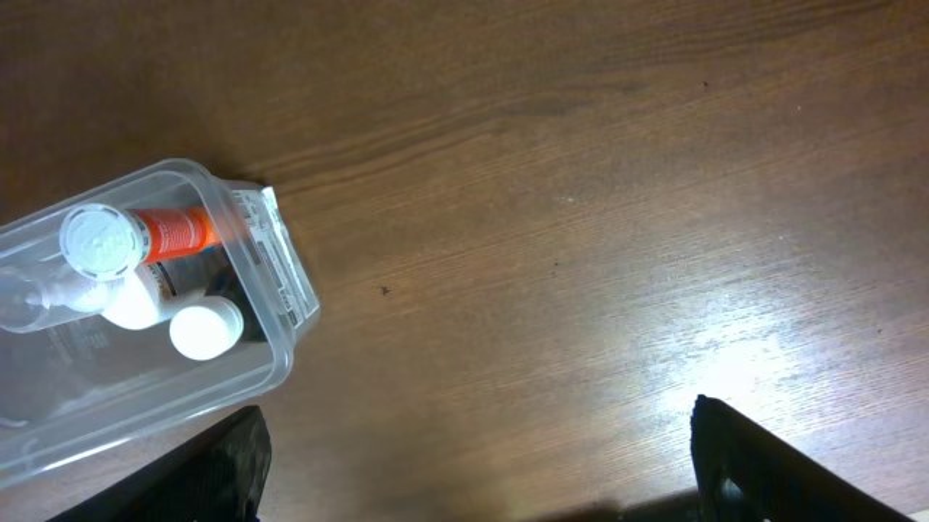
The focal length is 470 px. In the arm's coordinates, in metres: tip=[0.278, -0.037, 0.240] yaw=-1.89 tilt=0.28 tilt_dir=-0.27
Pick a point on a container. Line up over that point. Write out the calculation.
Container: pixel (102, 384)
Spot straight below the gripper: (466, 255)
Error right in the picture ≈ -0.287 m
Error up in the picture ≈ -0.106 m
Picture right, in the arm's axes = (cos(yaw), sin(yaw)) = (cos(-1.89), sin(-1.89)) = (-0.314, -0.949)
Picture up, in the arm's axes = (-sin(yaw), cos(yaw)) = (0.949, -0.314)
Move = error right × picture right + error up × picture up = -0.287 × (-0.314, -0.949) + (-0.106) × (0.949, -0.314) = (-0.010, 0.306) m
New position = tip + move = (0.278, -0.037) + (-0.010, 0.306) = (0.268, 0.269) m
Distance to move = √((-0.010)² + 0.306²) = 0.306 m
Lined up before moving (within 0.02 m)? 0.306 ≥ 0.02, so no
